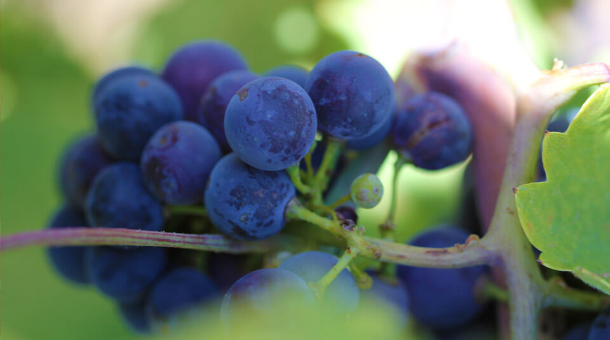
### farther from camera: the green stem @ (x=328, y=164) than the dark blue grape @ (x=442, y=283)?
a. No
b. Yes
a

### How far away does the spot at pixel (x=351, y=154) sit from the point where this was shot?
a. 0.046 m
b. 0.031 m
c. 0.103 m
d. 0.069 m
c

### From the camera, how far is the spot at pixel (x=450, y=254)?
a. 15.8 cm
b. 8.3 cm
b

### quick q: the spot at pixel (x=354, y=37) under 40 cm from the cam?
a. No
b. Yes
b

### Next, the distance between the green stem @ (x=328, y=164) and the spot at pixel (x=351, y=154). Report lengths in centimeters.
1.7 cm

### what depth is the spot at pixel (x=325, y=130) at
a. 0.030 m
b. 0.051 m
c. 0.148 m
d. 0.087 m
d

